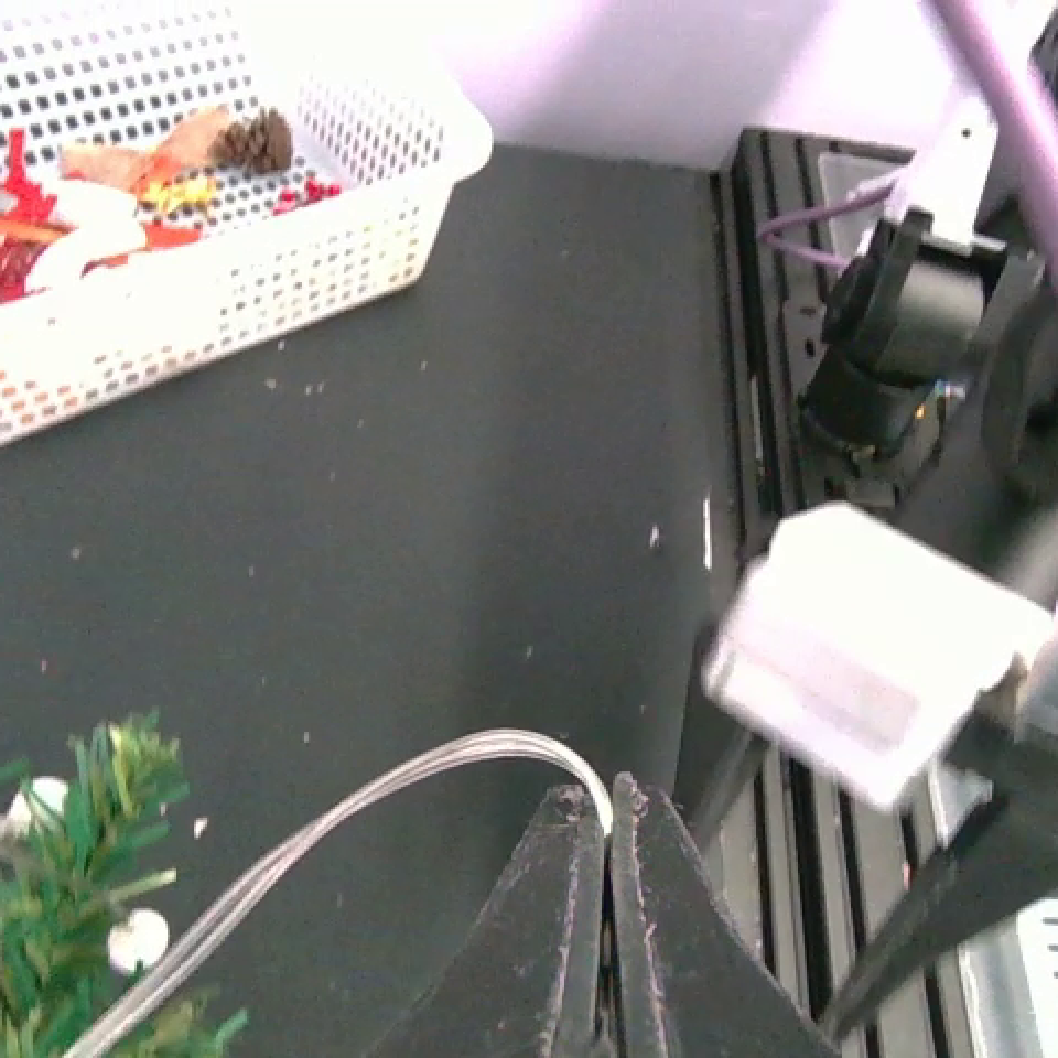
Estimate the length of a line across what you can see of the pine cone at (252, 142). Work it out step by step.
Actual size ≈ 4.8 cm
Opposite edges: (217, 142), (292, 142)
Size in pixels = 292 − 217 = 75 px
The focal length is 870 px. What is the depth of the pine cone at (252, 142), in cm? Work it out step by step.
Distance from the camera = focal length × actual size ÷ size in pixels = 870 × 4.8 ÷ 75 = 55.7 cm
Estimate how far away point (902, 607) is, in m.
0.14
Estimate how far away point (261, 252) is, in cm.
42.3
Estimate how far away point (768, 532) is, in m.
0.47
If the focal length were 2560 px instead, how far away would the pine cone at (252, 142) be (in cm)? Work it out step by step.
Distance from the camera = focal length × actual size ÷ size in pixels = 2560 × 4.8 ÷ 75 = 163.8 cm
